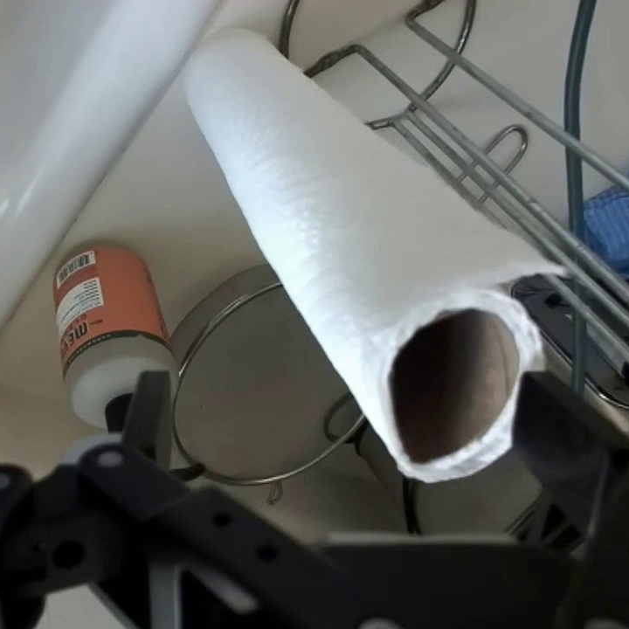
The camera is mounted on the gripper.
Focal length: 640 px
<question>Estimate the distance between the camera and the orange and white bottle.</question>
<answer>35.9 centimetres.</answer>
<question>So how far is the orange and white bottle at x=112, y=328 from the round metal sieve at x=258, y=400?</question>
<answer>22.9 centimetres.</answer>
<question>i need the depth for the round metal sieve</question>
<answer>55.8 centimetres.</answer>
